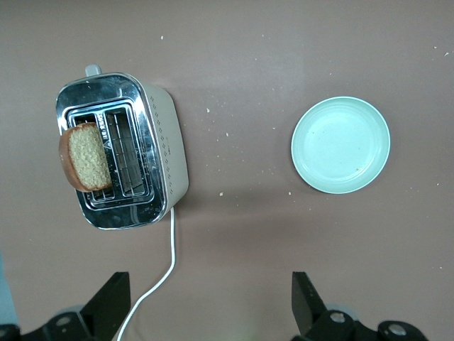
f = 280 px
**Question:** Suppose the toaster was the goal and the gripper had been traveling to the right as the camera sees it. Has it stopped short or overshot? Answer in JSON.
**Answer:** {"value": "overshot"}

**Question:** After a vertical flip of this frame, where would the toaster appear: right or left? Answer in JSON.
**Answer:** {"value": "left"}

